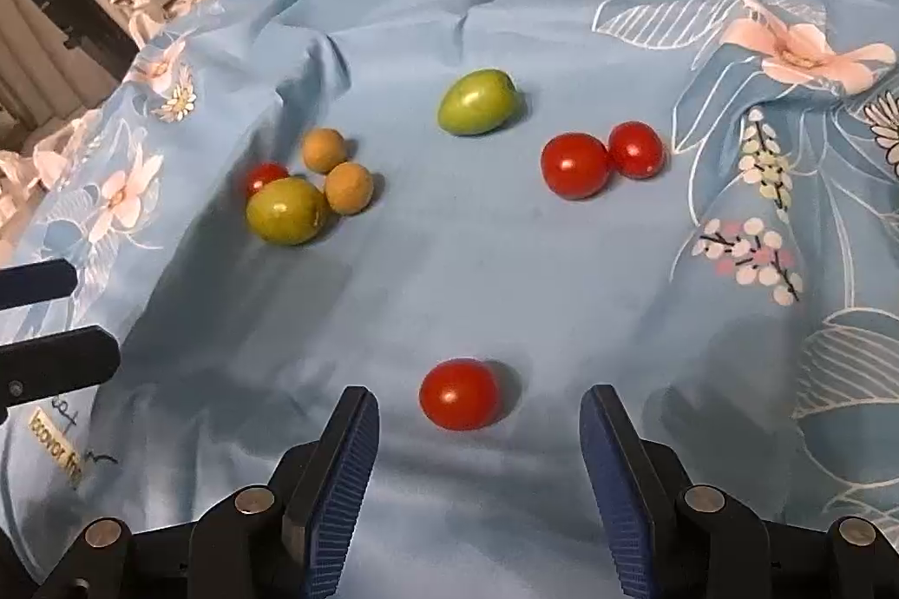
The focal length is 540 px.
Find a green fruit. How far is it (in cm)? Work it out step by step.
Pixel: (483, 98)
Opposite edges: (439, 124), (513, 84)
Size in pixels = sqrt((513 - 439)**2 + (124 - 84)**2) = 84 px
Physical size ~ 4.5 cm
Depth = focal length * physical size / size in pixels = 540 * 4.5 / 84 = 28.9 cm
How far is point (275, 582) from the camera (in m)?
0.06
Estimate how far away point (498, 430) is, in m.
0.18
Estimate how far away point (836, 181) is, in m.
0.21
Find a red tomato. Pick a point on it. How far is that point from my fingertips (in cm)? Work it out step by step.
Where the fingertips would meet: at (488, 408), depth ~ 12.9 cm
Red tomato: at (574, 161), depth ~ 23.1 cm
Forward = object depth - fingertip depth = 23.1 - 12.9 = 10.2 cm
Right of the fingertips ~ 3.9 cm
Down from the fingertips ~ -8.0 cm
Distance = sqrt(forward**2 + right**2 + down**2) = sqrt(10.2**2 + 3.9**2 + (-8.0)**2) = 13.5 cm
